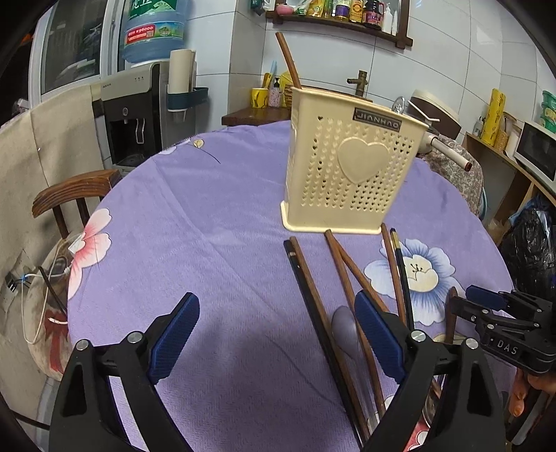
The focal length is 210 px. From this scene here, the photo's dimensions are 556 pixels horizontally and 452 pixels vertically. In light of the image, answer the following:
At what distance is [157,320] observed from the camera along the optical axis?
0.261 ft

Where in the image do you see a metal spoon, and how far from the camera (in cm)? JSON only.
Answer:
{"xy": [344, 330], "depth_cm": 15.2}

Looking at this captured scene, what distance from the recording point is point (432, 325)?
16.0cm

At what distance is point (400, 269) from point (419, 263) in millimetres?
41

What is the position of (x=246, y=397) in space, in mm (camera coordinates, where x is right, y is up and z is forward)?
(-22, -112, 113)

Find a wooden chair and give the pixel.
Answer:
[73,191]

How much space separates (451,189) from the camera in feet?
1.299

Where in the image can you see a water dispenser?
[139,115]

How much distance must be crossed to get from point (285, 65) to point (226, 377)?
4.168 feet

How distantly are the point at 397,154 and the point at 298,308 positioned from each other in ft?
0.590

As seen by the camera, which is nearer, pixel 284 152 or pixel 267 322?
pixel 267 322

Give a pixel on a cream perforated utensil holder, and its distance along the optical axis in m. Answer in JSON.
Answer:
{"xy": [351, 163], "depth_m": 0.192}

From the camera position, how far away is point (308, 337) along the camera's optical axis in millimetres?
154

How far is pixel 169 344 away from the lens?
7.3 cm

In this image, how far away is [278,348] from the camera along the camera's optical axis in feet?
0.477

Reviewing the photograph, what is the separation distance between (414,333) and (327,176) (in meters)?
0.169

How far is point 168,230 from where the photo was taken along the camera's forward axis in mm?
226

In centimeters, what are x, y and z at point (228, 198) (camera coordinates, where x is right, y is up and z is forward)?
(-6.7, 4.8, 28.4)

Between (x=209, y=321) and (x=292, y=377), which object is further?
(x=209, y=321)

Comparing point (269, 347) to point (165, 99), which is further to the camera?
point (165, 99)

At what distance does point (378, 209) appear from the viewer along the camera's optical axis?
0.773ft
